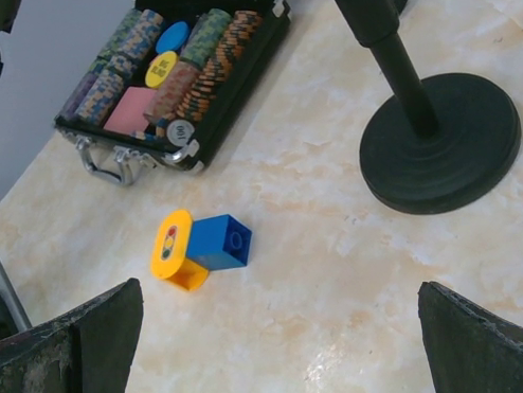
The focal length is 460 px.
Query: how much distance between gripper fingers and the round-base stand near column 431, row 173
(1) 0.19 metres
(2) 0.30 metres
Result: 1
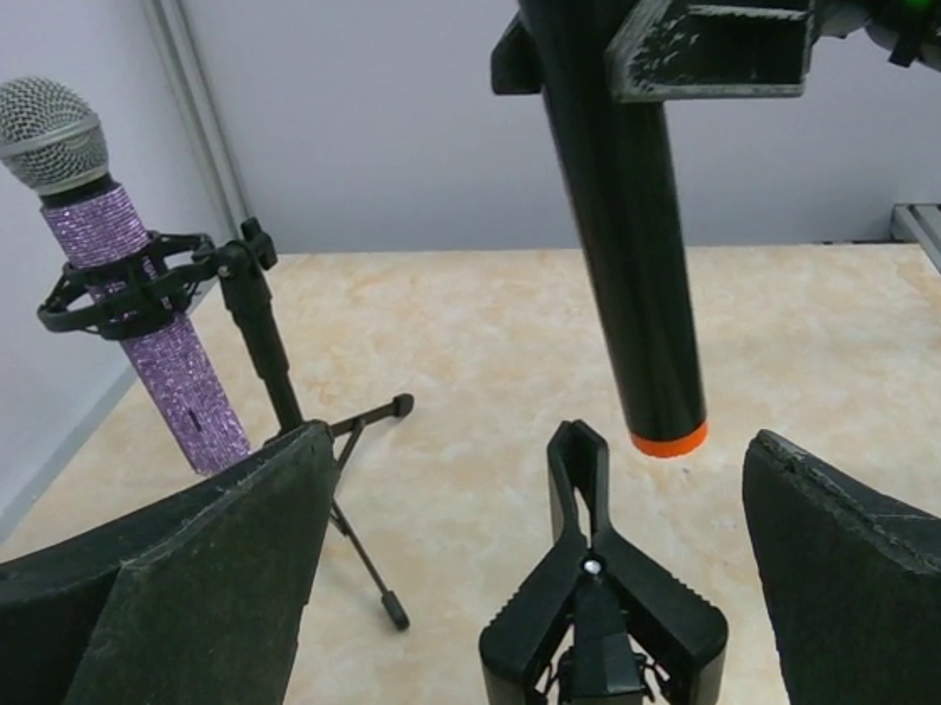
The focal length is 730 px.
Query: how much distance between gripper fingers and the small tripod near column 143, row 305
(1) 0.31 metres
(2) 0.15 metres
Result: 1
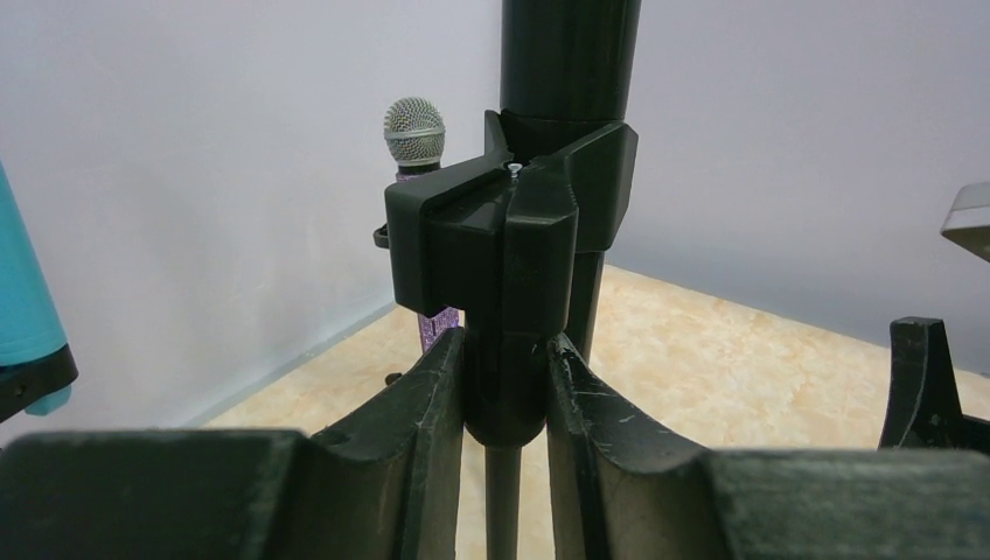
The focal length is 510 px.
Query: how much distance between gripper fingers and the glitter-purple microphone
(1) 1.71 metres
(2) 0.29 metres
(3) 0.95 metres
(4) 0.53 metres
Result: 2
